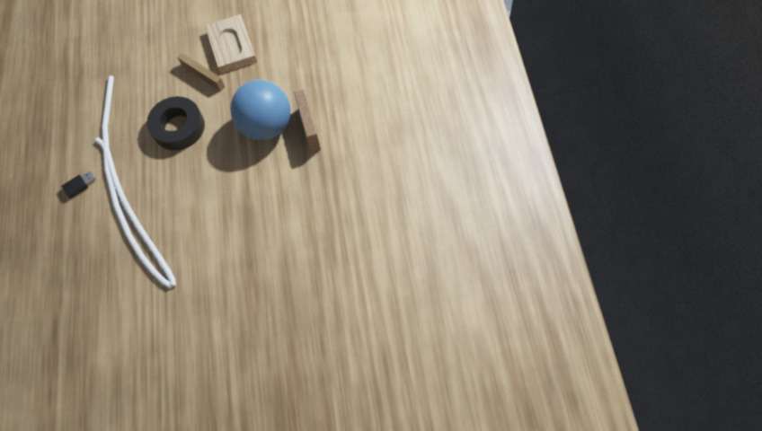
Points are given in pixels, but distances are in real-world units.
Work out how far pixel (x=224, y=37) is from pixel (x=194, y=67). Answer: 60mm
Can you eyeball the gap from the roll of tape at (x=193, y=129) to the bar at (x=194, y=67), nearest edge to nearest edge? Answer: 35mm
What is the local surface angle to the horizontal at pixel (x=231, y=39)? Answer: 0°
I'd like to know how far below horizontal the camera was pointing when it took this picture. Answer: 66°
